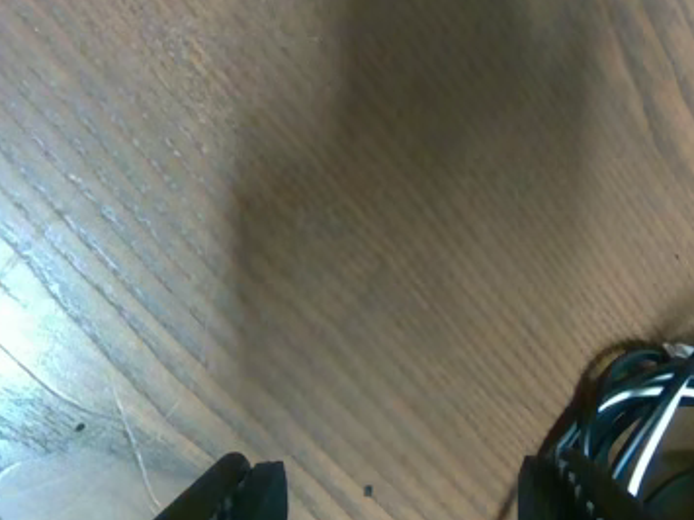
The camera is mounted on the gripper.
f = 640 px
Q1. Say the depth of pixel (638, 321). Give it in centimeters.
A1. 22.8 centimeters

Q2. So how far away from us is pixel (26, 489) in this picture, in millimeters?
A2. 176 millimeters

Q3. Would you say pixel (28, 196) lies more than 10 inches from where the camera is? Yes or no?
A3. no

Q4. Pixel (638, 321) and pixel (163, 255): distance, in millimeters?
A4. 168 millimeters

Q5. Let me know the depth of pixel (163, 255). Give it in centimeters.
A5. 17.9 centimeters

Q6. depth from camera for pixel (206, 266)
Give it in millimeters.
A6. 182 millimeters

